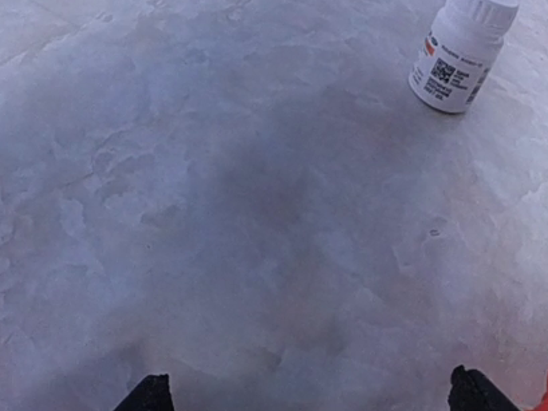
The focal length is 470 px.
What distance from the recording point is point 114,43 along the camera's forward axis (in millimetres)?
189

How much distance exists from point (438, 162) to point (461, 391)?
113mm

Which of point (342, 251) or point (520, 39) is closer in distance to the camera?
point (342, 251)

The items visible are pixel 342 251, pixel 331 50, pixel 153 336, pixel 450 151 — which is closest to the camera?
pixel 153 336

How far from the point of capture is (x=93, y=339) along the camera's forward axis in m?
0.115

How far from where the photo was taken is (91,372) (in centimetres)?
11.0

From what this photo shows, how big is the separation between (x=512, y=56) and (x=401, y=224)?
17.5 centimetres

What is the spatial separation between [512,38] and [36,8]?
29.1 centimetres

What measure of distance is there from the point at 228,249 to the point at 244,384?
0.041m

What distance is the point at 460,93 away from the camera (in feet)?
0.634

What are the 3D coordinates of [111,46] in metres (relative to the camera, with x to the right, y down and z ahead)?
(-0.071, -0.067, 0.188)

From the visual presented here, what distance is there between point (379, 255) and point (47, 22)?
0.177 metres

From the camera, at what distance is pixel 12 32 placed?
0.182 m

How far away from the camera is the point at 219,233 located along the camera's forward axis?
0.143m

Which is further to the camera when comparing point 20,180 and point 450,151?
point 450,151

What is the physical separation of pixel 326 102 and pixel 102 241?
0.107 meters

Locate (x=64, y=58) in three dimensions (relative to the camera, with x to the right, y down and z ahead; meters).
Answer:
(-0.088, -0.059, 0.178)

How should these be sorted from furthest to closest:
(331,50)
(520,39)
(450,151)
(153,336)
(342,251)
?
(520,39)
(331,50)
(450,151)
(342,251)
(153,336)

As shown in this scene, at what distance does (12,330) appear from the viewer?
110 millimetres

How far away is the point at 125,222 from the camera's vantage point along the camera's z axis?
138mm

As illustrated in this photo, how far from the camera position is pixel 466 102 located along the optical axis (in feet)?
0.653

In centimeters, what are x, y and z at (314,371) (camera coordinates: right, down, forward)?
(1.0, 4.5, 12.2)

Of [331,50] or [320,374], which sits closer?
[320,374]
